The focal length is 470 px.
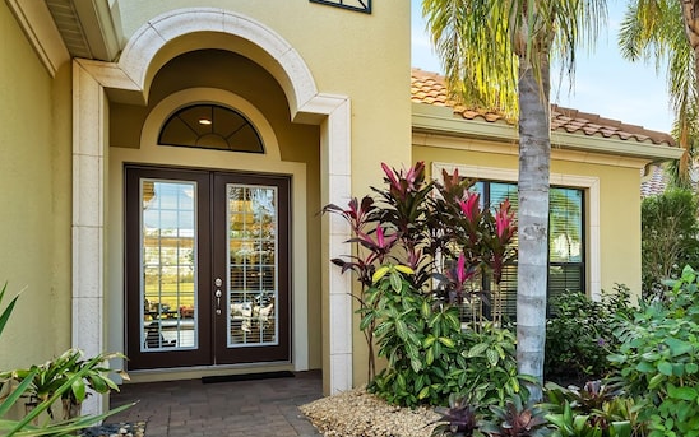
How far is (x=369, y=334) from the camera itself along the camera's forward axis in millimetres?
5414

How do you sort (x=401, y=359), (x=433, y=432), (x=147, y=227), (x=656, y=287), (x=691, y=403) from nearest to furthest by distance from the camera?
(x=691, y=403) < (x=433, y=432) < (x=401, y=359) < (x=147, y=227) < (x=656, y=287)

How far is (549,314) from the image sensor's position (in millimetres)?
7653

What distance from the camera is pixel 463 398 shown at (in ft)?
13.4

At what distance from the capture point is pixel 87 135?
4493 mm

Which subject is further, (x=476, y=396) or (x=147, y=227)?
(x=147, y=227)

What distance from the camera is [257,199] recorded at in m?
6.90

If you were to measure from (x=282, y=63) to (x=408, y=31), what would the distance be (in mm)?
1698

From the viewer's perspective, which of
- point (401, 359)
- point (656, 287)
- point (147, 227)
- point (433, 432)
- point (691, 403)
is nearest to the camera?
point (691, 403)

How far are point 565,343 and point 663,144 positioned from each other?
4509mm

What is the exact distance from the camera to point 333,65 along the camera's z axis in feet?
17.9

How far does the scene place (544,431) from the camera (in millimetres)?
3441

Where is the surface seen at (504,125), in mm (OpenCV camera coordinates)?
(2309, -1391, 7072)

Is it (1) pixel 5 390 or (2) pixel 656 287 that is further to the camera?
(2) pixel 656 287

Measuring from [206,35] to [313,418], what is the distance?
4142 millimetres

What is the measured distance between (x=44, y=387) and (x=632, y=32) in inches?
410

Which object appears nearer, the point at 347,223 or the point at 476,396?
the point at 476,396

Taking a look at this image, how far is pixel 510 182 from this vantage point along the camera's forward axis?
758 centimetres

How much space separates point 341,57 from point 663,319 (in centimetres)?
407

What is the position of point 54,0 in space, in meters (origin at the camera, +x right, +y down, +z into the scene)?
(-2.20, -1.63, 3.49)

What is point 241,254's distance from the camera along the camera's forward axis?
268 inches

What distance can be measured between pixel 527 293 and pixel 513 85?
213cm

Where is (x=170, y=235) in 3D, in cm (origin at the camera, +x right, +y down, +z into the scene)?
(-246, 23, 647)
